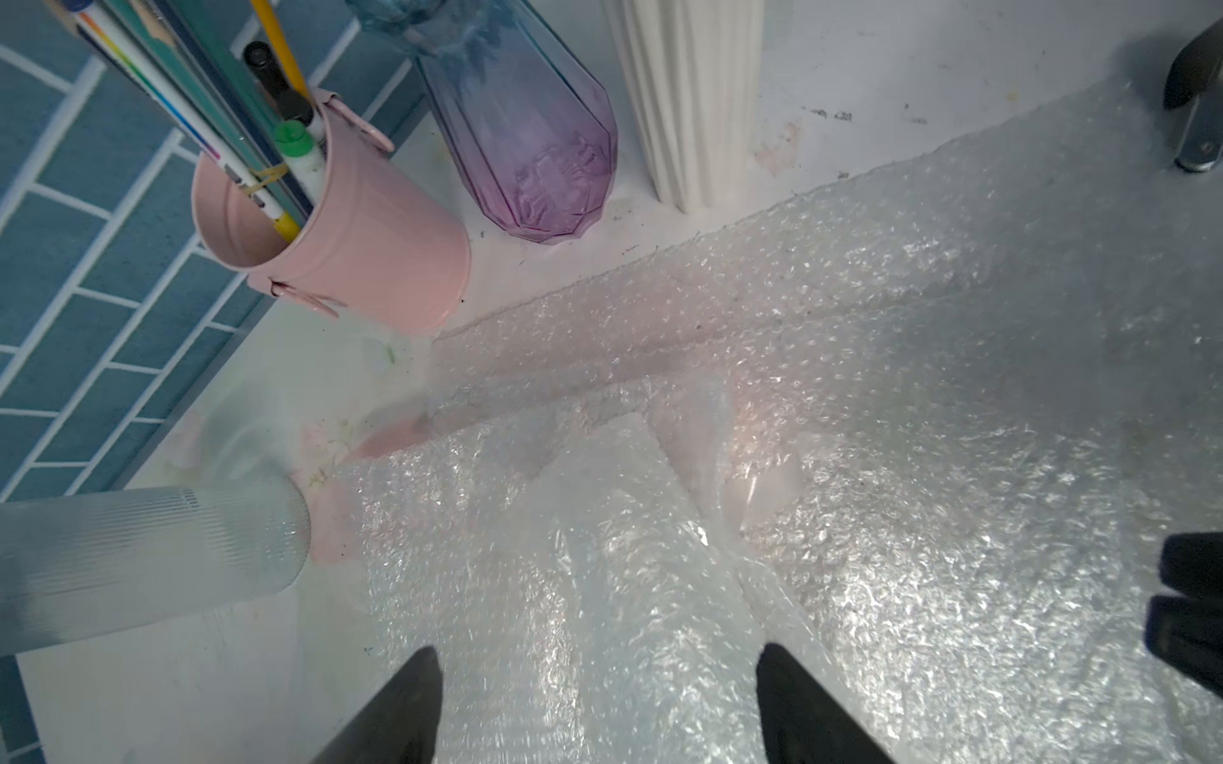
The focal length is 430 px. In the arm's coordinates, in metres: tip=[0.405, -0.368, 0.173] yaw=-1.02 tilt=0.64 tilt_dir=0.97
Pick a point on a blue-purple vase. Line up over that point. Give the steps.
Blue-purple vase: pixel (529, 133)
Going straight down, the gripper lands at: (680, 526)
Offset right in the image ~ -0.058 m
Offset up in the image ~ 0.180 m
Image right, in the arm's axes = (cos(yaw), sin(yaw)) = (cos(-1.02), sin(-1.02)) = (0.523, -0.852)
Image up, in the arm's axes = (-sin(yaw), cos(yaw)) = (0.852, 0.523)
Move = offset right * image right + offset up * image up = -0.058 * (0.523, -0.852) + 0.180 * (0.852, 0.523) = (0.123, 0.144) m
New position = tip + move = (0.405, -0.368) + (0.123, 0.144) = (0.528, -0.224) m
Distance to move = sqrt(0.123**2 + 0.144**2) = 0.189 m
Lined up to begin with (within 0.02 m)? 0.189 >= 0.02, so no
